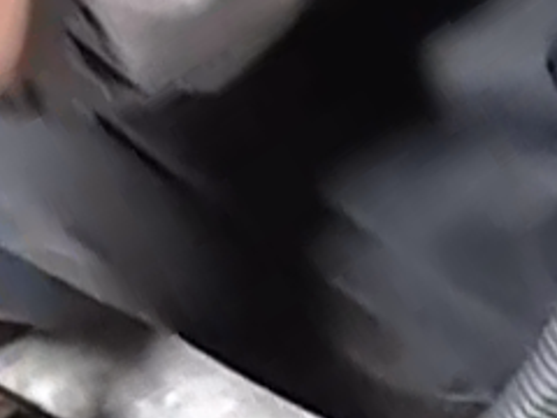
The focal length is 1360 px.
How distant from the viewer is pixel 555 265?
1.233 feet

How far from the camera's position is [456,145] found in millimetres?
349

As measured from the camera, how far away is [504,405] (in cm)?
39.2

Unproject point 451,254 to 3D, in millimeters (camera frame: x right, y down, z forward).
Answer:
(46, 12, 363)

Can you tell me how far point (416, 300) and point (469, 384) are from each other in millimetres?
44

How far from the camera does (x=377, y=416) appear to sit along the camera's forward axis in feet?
1.401

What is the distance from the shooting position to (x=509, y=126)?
352mm

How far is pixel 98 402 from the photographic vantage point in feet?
2.403

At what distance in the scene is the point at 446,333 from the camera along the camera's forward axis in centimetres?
37.9

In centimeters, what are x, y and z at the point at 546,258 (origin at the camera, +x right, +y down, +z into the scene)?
(7.3, 1.4, 37.3)

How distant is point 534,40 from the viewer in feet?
1.157

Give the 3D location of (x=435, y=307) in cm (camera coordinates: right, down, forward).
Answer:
(4.3, 2.7, 37.2)

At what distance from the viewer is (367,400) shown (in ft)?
1.379
